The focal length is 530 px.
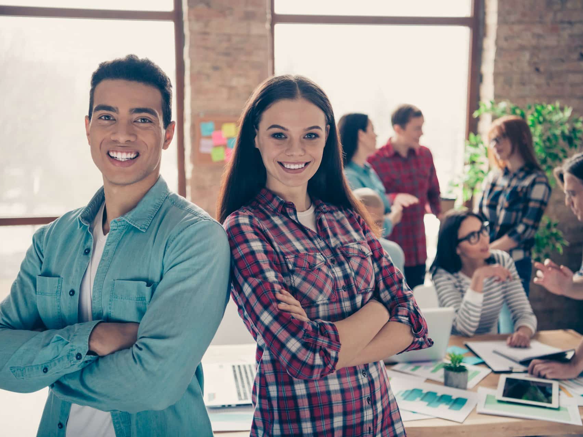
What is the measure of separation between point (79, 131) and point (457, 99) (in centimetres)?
321

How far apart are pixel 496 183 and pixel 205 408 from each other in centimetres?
287

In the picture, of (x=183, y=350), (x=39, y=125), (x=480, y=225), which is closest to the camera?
(x=183, y=350)

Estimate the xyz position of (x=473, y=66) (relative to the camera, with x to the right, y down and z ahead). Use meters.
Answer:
(1.56, -1.31, 4.53)

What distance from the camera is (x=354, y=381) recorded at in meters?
1.34

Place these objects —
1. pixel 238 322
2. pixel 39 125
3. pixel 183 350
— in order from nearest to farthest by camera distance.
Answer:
pixel 183 350 → pixel 238 322 → pixel 39 125

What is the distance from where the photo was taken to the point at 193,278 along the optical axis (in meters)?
1.16

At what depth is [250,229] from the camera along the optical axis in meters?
1.33

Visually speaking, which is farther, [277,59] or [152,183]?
[277,59]

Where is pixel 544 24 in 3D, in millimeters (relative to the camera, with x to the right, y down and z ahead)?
(2037, -1563, 4237)

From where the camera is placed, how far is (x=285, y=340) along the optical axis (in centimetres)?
123

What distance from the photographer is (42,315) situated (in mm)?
1288

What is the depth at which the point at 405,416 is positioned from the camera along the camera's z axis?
1.61 m

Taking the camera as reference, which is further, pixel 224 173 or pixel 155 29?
pixel 155 29

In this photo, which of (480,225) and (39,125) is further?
(39,125)

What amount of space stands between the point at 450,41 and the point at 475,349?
10.6ft

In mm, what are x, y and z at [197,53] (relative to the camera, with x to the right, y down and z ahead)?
(-700, -1236, 3930)

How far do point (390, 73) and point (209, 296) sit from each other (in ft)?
12.6

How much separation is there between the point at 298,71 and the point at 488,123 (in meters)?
1.66

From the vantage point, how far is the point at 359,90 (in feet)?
15.0

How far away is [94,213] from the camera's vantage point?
4.56ft

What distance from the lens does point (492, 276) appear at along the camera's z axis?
8.35 feet

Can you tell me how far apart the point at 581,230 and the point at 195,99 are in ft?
11.0
